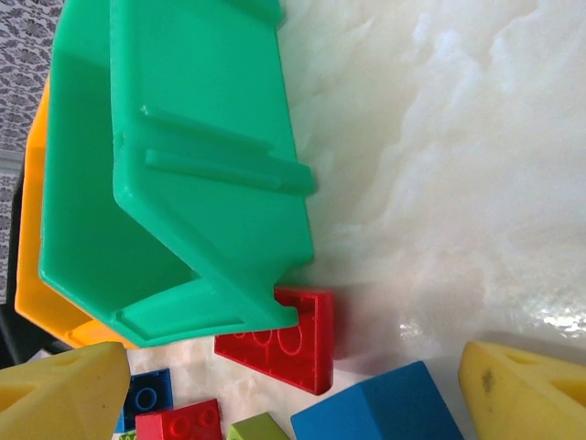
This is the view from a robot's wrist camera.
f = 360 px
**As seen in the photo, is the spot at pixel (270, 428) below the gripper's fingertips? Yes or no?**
Yes

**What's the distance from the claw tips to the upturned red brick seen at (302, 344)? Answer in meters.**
0.032 meters

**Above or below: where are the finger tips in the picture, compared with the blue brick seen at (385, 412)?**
Above

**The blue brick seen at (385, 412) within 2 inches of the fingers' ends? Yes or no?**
Yes

